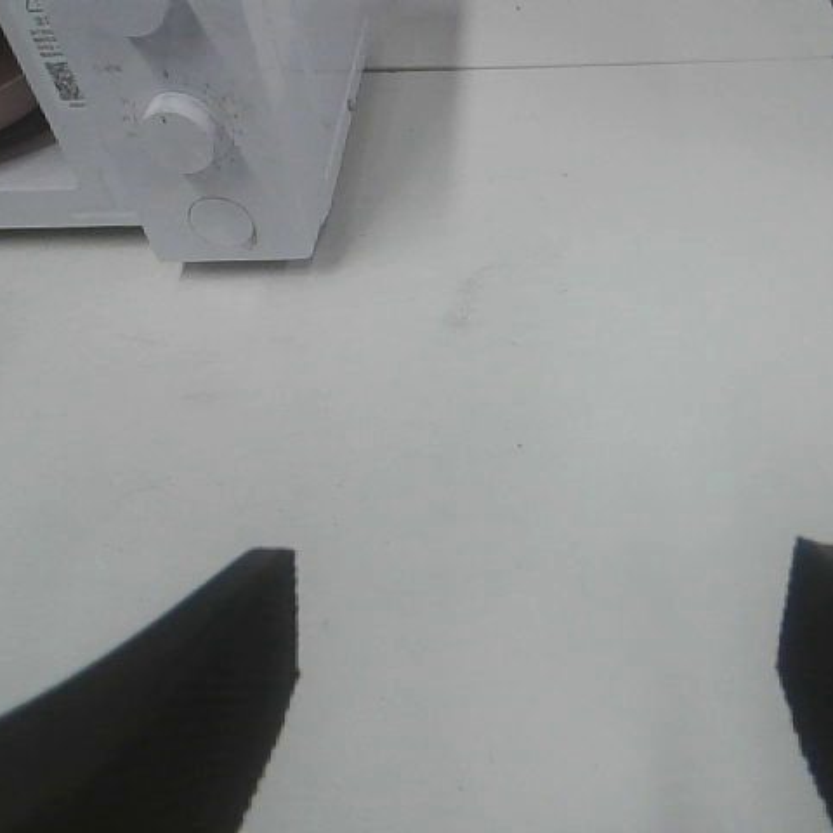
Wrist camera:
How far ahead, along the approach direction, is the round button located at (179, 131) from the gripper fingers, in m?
about 0.354 m

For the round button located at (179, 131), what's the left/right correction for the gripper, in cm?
17.2 cm left

